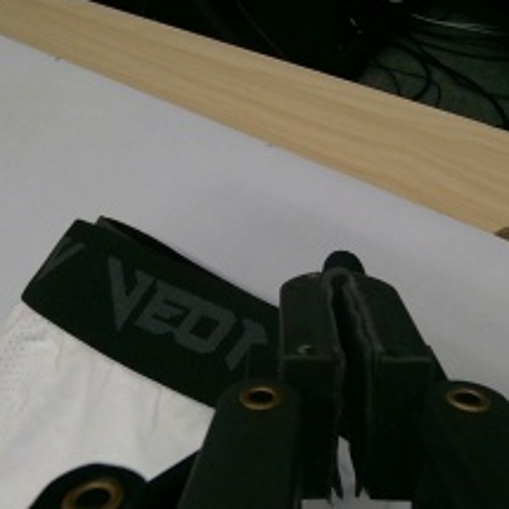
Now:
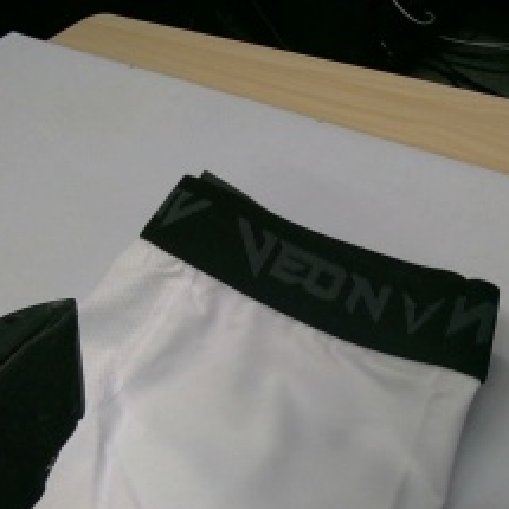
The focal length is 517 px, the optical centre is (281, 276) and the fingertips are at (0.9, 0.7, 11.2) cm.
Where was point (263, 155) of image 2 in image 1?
[200, 184]
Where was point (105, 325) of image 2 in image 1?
out of view
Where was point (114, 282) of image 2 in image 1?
out of view
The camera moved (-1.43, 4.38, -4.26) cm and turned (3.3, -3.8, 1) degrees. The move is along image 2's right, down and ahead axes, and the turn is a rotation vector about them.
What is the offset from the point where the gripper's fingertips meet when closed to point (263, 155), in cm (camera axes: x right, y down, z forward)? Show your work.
Same point in image 1: (200, 184)
Lens distortion: small
Without the rotation = (200, 184) rotated by (-3.3, 3.8, -1) degrees = (234, 216)
Shift in y = 216 − 155 = 61 px
Pixels from centre = 216 − 276 = -60 px
Depth = (focal length × move down − pixels from centre × move ahead) / shift = (517 × 4.38 − (-60) × (-4.26)) / 61 = (2264.46 − 255.6) / 61 = 2008.86 / 61 = 32.9 cm
Right of the camera = (x − centre x) × depth / focal length = (263 − 281) × 32.9 / 517 = -1.1 cm
Down from the camera = (y − centre y) × depth / focal length = (155 − 276) × 32.9 / 517 = -7.7 cm
From the fingertips = (right, down, depth) − fingertips = (-1.1, -7.7, 32.9) − (0.9, 0.7, 11.2) = (-2.0, -8.4, 21.7) cm
Between the fingers? no
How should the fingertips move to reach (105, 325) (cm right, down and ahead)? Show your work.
Same point in image 1: out of view, so can't triangulate
Estimated depth ≈ 22.6 cm
Right of the camera = (x − centre x) × depth / focal length = (105 − 281) × 22.6 / 517 = -7.7 cm
Down from the camera = (y − centre y) × depth / focal length = (325 − 276) × 22.6 / 517 = 2.1 cm
From the fingertips = (right, down, depth) − fingertips = (-7.7, 2.1, 22.6) − (0.9, 0.7, 11.2) = (-8.6, 1.4, 11.4) cm
Between the fingers? no
